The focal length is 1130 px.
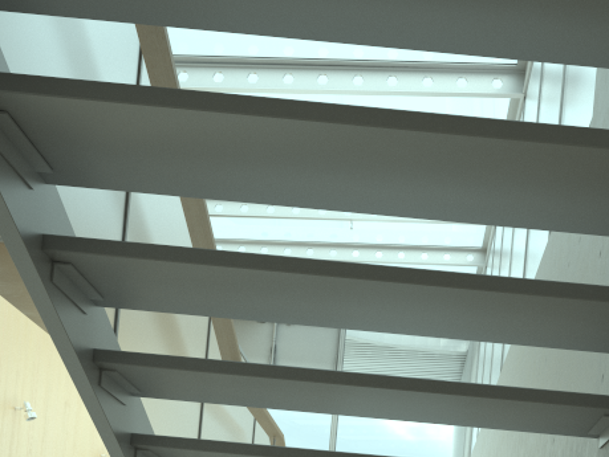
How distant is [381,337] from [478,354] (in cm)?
226

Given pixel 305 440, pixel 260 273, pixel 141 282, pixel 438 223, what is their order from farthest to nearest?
pixel 305 440 > pixel 438 223 > pixel 141 282 > pixel 260 273

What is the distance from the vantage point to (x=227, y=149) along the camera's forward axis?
2616 millimetres

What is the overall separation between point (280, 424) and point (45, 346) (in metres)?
4.85

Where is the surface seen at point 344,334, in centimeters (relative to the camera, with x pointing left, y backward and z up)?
(-56, -1696, -148)

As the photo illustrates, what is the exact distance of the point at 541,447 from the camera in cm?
528

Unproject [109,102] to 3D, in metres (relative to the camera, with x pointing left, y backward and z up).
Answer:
(0.38, -2.48, 0.23)

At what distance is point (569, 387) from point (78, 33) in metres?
2.27

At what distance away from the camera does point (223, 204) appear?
1409cm

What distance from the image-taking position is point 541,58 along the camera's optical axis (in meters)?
2.41

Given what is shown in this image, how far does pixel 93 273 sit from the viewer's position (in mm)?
3051

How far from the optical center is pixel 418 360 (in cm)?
1676

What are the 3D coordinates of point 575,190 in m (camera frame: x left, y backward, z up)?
(-0.59, -2.57, 0.09)

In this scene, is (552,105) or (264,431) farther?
(552,105)

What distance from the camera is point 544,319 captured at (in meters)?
2.96

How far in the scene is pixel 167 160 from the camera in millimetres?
2721

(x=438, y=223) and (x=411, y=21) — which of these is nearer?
(x=411, y=21)

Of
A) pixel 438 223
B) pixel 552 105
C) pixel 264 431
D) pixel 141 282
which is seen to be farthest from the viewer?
pixel 438 223

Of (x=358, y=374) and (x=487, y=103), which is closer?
(x=358, y=374)

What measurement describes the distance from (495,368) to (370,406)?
7.39 m

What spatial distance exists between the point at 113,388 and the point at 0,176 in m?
1.01

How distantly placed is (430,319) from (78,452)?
37.3 feet

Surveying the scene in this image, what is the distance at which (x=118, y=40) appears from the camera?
12.0 ft
